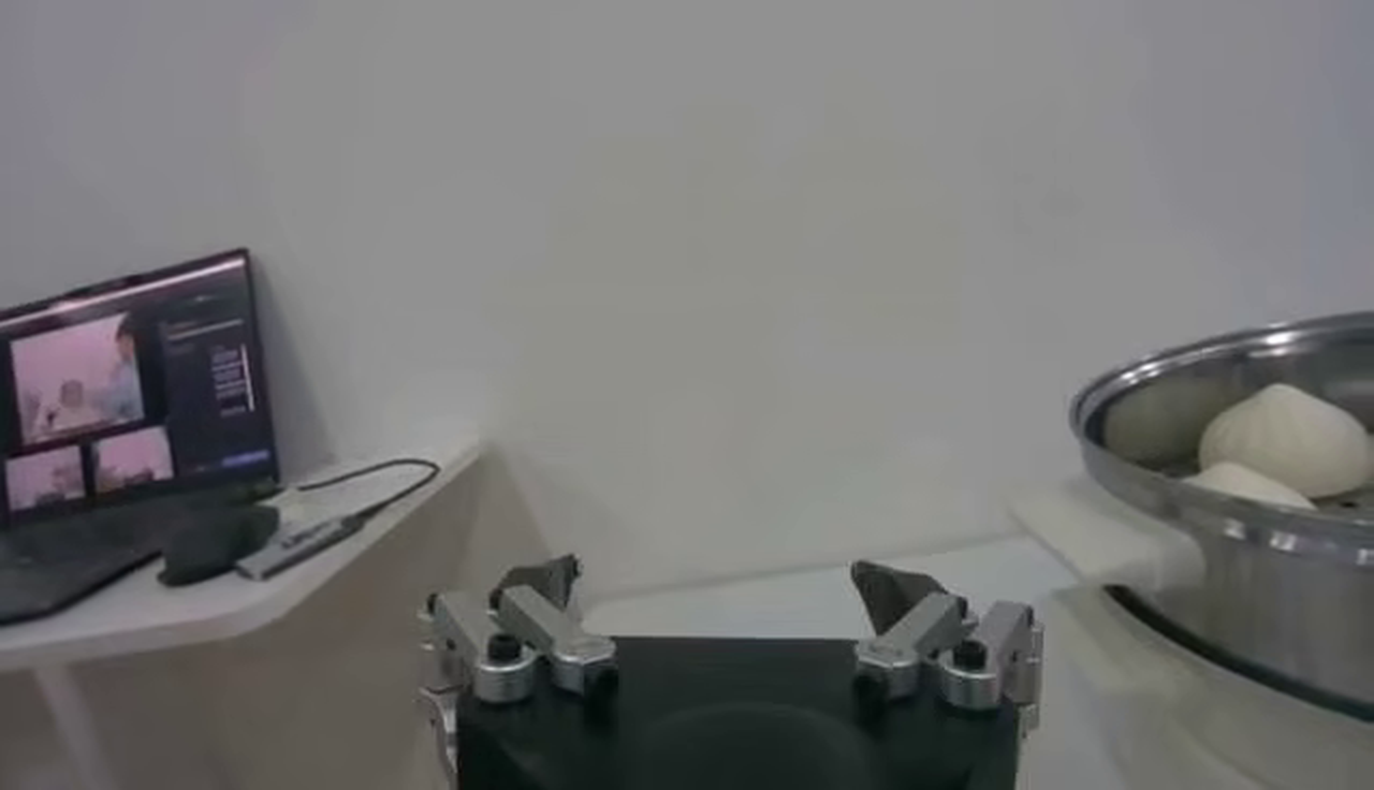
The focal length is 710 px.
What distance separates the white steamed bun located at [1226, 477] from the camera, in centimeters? 31.5 cm
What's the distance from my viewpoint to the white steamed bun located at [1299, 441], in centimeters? 37.4 cm
